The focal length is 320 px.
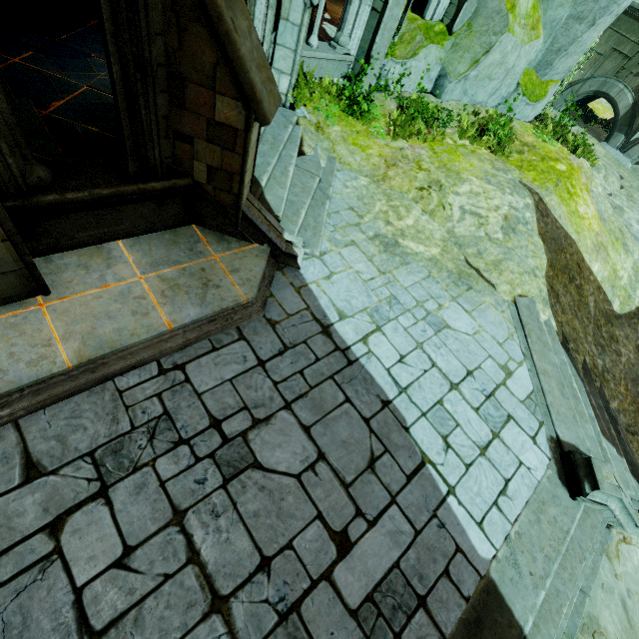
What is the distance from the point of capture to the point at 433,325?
241 inches

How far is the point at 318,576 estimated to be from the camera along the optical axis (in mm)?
3459

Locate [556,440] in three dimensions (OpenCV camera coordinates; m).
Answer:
(4.07, 2.08, 5.48)

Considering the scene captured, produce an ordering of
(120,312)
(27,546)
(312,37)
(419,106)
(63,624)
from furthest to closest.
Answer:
(419,106), (312,37), (120,312), (27,546), (63,624)

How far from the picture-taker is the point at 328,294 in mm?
5758

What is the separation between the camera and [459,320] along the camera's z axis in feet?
21.1

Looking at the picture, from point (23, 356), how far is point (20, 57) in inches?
220

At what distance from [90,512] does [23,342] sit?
199 centimetres

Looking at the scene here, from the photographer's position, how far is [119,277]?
436 cm

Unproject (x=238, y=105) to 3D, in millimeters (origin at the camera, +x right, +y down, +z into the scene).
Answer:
(-975, -2566, 3828)

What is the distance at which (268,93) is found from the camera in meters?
3.88

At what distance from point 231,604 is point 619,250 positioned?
47.7ft

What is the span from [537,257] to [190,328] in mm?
8526

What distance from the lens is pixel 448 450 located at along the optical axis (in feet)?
15.6

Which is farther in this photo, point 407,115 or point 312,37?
point 407,115

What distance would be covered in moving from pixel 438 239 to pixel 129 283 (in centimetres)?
670

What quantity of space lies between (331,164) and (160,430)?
23.5 feet

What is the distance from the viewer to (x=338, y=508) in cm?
388

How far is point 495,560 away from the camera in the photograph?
4098 mm

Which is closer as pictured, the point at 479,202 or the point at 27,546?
the point at 27,546

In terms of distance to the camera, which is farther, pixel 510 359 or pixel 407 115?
pixel 407 115

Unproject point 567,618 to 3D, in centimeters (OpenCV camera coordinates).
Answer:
(328, 396, 423)

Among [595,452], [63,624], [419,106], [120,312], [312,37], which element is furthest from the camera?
[419,106]
